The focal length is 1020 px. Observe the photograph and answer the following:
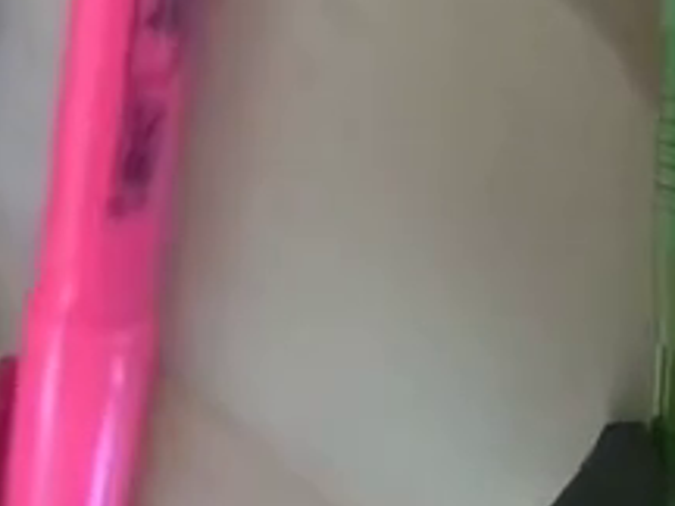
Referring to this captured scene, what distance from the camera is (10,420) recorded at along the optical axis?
9.8cm

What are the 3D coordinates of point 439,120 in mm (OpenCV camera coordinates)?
(9, -11, 85)

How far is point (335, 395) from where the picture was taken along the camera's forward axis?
9.4cm

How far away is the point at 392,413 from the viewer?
0.094m

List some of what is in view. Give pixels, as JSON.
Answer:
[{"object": "pink highlighter", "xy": [120, 188]}]

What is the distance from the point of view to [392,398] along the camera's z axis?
0.308ft

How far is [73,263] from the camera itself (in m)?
0.091

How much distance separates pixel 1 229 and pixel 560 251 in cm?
4.7

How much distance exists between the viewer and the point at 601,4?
0.080 m

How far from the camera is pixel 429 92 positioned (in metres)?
0.084

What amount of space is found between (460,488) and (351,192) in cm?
3.1

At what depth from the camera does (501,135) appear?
0.277ft

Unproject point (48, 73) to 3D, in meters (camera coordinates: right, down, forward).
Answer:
(-0.022, -0.014, 0.090)

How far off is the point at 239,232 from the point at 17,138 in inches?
0.75
